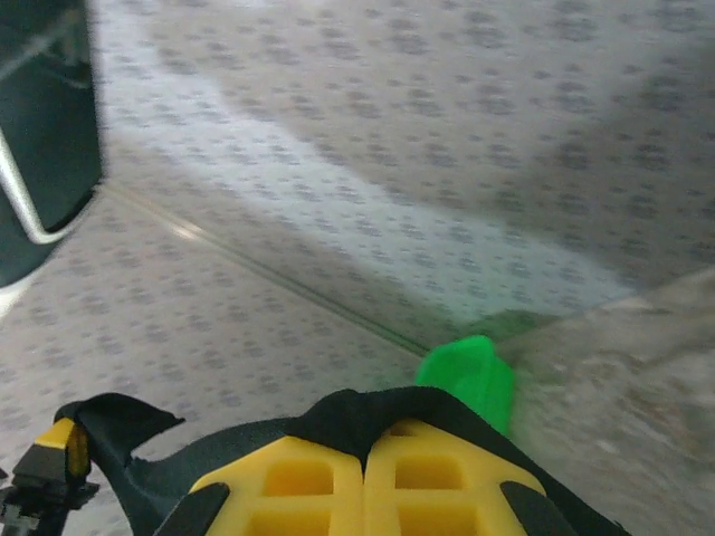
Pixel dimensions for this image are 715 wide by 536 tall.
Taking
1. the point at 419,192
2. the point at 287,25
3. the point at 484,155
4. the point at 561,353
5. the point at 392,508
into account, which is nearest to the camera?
the point at 392,508

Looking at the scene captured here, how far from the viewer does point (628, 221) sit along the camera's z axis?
616mm

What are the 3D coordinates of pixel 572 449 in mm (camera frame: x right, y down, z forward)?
(344, 291, 696)

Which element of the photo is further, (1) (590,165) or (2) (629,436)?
(2) (629,436)

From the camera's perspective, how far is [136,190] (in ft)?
3.113

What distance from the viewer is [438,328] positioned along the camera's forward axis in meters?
1.054

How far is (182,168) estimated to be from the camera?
83.1 centimetres

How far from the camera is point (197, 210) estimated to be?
94.4 centimetres

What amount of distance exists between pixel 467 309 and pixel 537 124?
486 millimetres

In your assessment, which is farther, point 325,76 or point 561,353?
point 561,353

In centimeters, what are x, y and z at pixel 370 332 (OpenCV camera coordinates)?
(2.9, 16.2, 111.0)

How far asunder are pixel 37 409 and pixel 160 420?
40.4cm

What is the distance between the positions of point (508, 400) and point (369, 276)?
0.379 m

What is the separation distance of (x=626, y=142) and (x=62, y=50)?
3824 mm

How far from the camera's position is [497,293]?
0.859 meters

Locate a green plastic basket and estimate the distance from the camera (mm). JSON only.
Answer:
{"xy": [469, 374], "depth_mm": 1022}

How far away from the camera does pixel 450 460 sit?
0.231ft

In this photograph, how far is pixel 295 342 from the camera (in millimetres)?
1018
